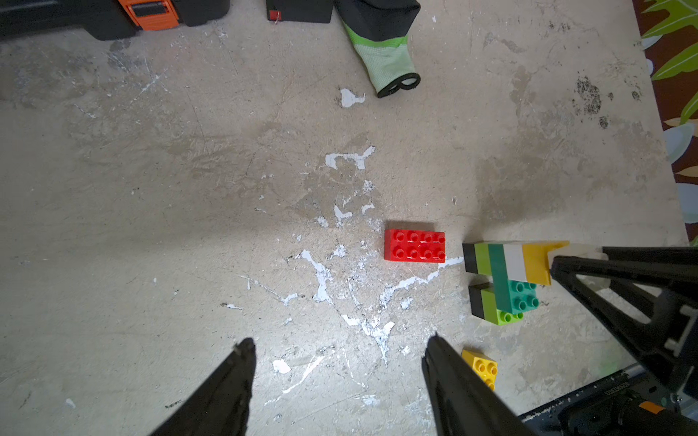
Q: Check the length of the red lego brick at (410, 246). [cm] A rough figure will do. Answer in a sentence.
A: My estimate is 7 centimeters.
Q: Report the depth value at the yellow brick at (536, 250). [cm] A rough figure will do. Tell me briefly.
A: 21 centimeters from the camera.
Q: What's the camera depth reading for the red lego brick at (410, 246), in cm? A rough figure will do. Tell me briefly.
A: Maybe 26 centimeters.
